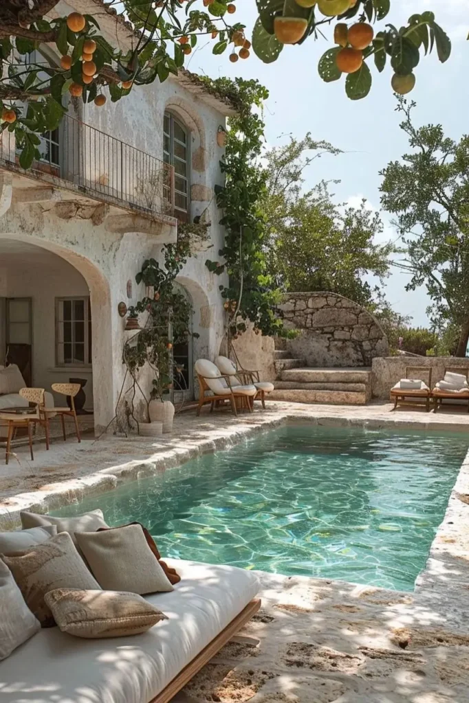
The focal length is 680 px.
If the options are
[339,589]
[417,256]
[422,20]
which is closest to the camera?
[422,20]

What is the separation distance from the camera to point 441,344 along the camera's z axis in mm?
15578

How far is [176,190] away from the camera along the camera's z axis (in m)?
12.2

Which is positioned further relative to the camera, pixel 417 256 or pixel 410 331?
pixel 410 331

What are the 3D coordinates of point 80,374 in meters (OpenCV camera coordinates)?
(-2.84, 0.42, 12.46)

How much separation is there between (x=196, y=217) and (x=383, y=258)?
7128 millimetres

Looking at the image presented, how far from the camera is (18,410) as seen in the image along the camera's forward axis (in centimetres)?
764

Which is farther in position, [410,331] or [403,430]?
[410,331]

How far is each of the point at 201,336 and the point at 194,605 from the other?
1022 centimetres

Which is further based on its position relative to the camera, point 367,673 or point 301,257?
point 301,257

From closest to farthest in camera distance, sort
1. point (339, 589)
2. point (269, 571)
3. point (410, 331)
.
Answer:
1. point (339, 589)
2. point (269, 571)
3. point (410, 331)

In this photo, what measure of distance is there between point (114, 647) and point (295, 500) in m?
4.41

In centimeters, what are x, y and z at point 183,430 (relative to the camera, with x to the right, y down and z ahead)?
(-74, 115, 978)

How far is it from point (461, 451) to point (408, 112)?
28.7 feet

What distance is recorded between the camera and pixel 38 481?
631 centimetres

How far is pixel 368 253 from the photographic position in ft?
59.1

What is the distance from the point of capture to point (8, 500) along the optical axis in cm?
553

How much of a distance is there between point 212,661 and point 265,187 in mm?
11578

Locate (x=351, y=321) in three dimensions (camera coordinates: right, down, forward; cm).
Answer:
(267, -68, 1543)

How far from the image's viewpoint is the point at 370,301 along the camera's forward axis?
57.3 feet

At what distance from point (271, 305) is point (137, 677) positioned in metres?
12.0

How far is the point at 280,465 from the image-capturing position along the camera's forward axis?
8227 millimetres

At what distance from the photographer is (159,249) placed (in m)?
10.9
